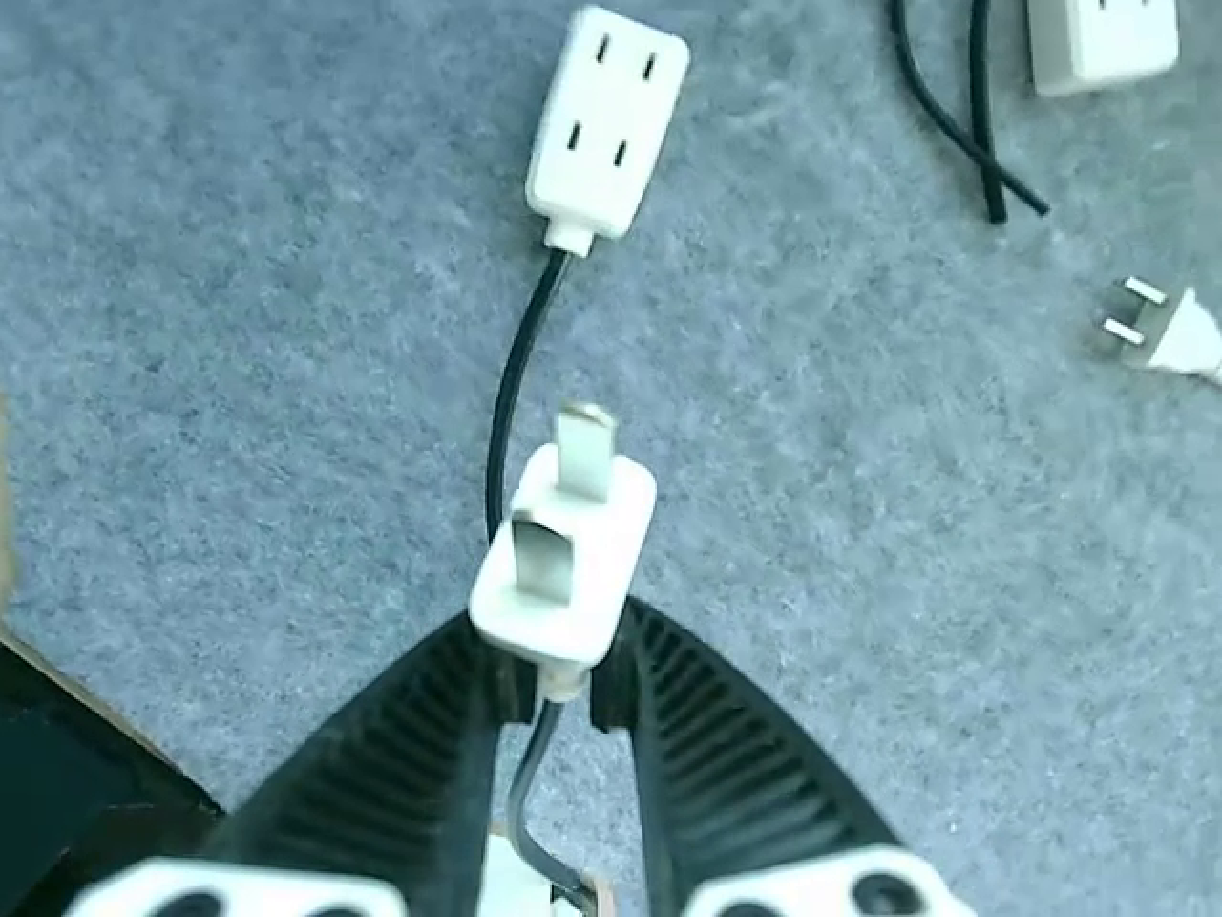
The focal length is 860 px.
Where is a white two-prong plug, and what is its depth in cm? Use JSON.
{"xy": [566, 545], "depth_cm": 10.5}
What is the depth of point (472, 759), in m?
0.099
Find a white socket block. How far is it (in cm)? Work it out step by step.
Location: (608, 119)
Edges: (541, 116), (657, 154)
Apparent span = sqrt((657 - 541)^2 + (154 - 116)^2) = 122 px
True span ≈ 2.9 cm
Distance from the camera = focal length * true span / apparent span = 860 * 2.9 / 122 = 20.4 cm
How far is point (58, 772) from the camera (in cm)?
23.7
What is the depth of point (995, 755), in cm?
26.8
